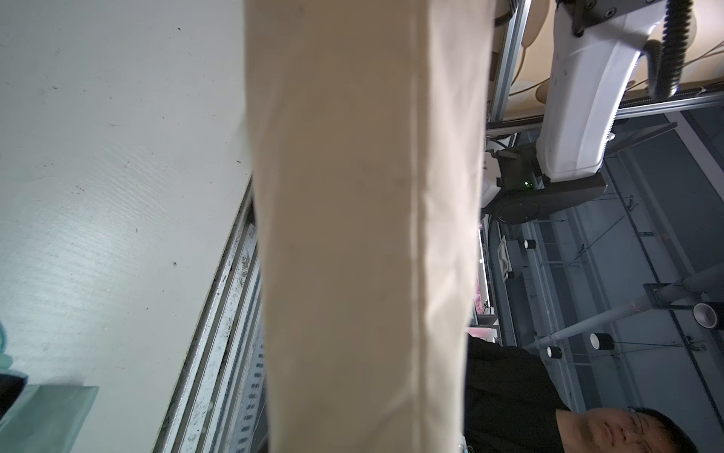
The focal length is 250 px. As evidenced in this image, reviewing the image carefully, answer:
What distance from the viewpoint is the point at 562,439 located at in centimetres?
71.7

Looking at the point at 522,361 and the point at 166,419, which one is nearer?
the point at 166,419

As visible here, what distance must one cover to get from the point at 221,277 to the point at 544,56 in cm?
70.3

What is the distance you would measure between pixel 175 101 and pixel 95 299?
0.589 ft

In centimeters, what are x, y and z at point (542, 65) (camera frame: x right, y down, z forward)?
(38.5, -31.9, 53.4)

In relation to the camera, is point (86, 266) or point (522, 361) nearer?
point (86, 266)

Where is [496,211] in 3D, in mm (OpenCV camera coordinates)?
(190, -19, 352)

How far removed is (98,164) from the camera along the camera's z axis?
19.1 cm

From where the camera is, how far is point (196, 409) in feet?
0.841

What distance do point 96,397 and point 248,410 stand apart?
0.176 meters

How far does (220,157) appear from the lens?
11.88 inches

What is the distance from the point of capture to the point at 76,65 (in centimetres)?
18.2

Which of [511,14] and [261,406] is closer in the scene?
[261,406]

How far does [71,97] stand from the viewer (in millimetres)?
178

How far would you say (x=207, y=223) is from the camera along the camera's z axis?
0.281 metres

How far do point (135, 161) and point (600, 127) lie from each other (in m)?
0.424

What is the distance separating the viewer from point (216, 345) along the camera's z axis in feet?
0.926
